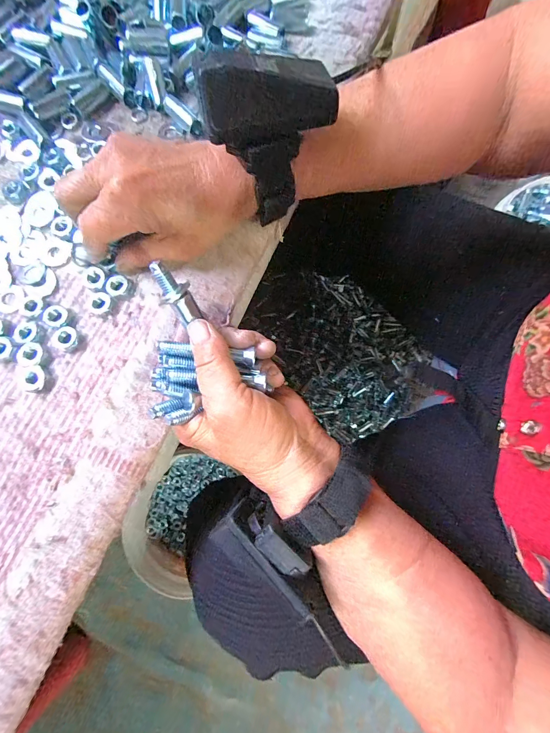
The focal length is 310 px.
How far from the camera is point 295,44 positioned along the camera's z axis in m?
0.278

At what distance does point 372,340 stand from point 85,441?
2.003 ft

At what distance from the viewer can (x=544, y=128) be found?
0.187 m

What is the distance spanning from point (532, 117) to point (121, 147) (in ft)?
0.793

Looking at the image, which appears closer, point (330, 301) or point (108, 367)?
point (108, 367)

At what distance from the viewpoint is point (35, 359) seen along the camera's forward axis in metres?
0.206

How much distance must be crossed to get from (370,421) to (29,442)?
0.590 m

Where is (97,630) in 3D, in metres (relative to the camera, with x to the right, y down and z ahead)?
(-0.337, 0.505, 0.587)

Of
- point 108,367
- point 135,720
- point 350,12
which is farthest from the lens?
point 135,720

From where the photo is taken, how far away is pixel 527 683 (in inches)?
6.45

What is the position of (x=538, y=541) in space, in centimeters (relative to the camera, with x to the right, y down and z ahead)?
(18.0, 12.0, 21.0)

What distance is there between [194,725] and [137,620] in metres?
0.203

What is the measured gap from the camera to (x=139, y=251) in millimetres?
210

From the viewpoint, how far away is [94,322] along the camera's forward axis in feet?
0.726

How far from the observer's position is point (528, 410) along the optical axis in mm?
239

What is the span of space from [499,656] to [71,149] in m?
0.450

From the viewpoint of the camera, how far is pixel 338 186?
0.221 m

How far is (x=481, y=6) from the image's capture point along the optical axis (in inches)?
26.72

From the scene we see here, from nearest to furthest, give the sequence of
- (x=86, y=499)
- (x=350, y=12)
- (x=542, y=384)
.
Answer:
(x=86, y=499)
(x=542, y=384)
(x=350, y=12)

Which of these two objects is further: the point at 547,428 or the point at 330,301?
the point at 330,301

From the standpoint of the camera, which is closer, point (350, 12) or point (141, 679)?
point (350, 12)

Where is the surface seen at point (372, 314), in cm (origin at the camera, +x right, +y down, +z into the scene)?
(22.8, -12.2, 71.7)

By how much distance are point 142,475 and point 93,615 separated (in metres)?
0.622
